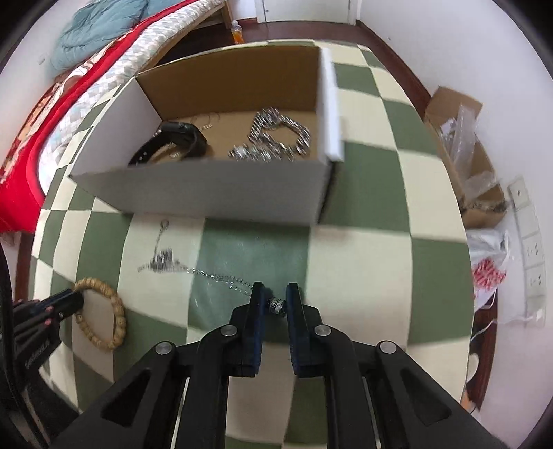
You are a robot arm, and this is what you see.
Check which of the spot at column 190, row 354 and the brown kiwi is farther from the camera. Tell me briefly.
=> There isn't a brown kiwi in this view.
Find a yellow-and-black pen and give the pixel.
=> The camera can't see the yellow-and-black pen from here.
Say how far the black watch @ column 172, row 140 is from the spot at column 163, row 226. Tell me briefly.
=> Roughly 0.08 metres.
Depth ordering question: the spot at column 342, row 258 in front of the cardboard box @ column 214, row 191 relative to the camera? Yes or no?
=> no
